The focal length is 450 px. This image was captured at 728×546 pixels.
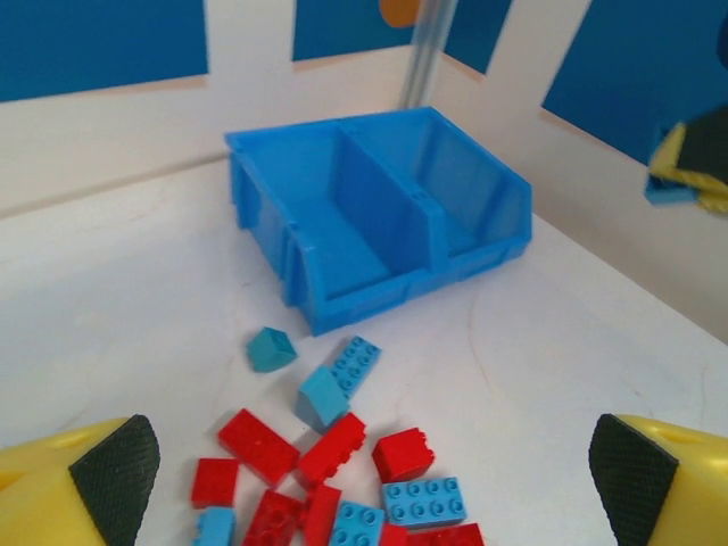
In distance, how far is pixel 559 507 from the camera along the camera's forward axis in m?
0.386

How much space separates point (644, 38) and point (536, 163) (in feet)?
0.709

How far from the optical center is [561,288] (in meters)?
0.589

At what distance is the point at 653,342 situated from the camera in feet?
1.798

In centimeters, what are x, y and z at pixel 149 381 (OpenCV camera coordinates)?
(-19.4, 9.8, 40.0)

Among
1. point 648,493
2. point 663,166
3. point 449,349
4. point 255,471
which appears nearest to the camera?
point 648,493

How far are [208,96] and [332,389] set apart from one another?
42.4 centimetres

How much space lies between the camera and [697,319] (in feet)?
2.048

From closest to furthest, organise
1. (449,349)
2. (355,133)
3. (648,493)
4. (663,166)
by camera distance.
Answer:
(648,493)
(663,166)
(449,349)
(355,133)

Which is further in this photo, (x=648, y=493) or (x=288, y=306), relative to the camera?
(x=288, y=306)

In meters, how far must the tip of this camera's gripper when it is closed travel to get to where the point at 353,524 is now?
0.256

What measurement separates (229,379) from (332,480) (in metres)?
0.132

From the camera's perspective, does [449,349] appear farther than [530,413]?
Yes

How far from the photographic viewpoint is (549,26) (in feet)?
2.066

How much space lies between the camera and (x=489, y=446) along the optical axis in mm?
414

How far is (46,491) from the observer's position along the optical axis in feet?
0.211

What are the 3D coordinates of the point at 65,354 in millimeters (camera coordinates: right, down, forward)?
(-272, 75, 403)

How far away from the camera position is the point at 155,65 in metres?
0.514

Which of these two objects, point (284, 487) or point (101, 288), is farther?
point (101, 288)

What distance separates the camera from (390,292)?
1.509 ft

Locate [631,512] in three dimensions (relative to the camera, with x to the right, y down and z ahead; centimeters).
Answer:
(4.9, 4.4, 8.1)

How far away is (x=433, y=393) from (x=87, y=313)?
13.83 inches

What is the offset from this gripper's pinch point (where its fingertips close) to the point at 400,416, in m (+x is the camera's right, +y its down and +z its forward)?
(0.032, 0.101, 0.326)

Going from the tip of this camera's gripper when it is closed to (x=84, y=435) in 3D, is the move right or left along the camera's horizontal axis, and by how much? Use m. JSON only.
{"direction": "left", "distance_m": 0.054}

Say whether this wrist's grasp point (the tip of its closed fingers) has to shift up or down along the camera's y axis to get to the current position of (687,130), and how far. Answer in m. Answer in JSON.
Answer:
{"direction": "up", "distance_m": 0.135}

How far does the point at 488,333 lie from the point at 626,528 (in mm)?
440

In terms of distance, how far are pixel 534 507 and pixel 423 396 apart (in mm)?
133
